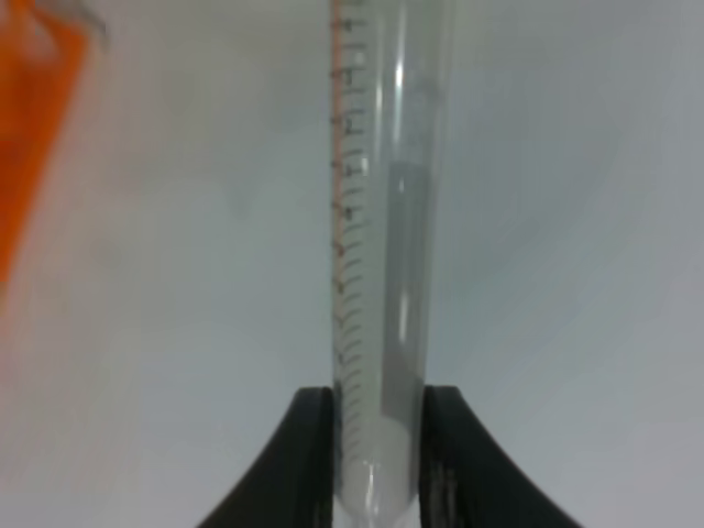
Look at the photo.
Relative to the camera, the spot at (30, 142) sits at a depth of 25 cm.
The z-distance from the camera to the spot at (484, 381) is 29 cm.
The image puts the spot at (475, 256) at a depth of 28 cm.
